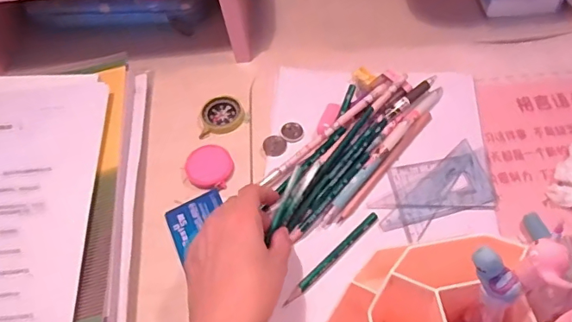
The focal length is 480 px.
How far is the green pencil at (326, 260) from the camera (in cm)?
41.5
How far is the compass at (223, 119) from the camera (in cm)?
51.3
